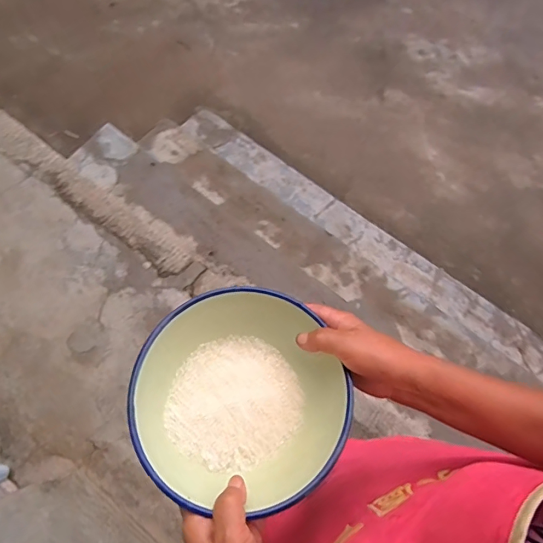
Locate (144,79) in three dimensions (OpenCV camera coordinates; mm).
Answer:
(-710, -1075, 2401)

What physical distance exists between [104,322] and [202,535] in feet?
3.465

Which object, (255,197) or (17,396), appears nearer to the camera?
(17,396)

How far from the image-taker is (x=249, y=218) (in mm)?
1887

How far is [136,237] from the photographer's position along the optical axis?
1388 millimetres

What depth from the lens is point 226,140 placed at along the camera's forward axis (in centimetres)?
223.3

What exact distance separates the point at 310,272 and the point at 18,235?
1.038 meters

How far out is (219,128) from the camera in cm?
224.5

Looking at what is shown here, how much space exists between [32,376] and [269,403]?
1.065 meters

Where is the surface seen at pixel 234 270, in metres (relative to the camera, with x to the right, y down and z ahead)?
(-0.133, -0.005, 1.550)

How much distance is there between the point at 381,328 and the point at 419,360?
1.352 m

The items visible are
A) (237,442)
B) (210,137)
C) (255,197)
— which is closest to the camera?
(237,442)

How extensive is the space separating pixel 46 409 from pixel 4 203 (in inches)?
26.68

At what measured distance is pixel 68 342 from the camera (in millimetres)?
1262

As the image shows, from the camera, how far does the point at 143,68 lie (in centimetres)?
241.3

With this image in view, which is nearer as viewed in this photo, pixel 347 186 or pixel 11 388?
pixel 11 388

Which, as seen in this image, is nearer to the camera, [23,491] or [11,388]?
[23,491]

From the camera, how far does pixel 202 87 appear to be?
229.9 centimetres

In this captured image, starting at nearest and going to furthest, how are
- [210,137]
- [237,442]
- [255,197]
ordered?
[237,442] < [255,197] < [210,137]

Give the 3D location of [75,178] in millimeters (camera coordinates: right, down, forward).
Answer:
(-661, -315, 1449)

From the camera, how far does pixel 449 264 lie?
212.5 cm

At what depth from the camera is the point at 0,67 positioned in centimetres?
225.5

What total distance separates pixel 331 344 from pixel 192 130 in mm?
1990
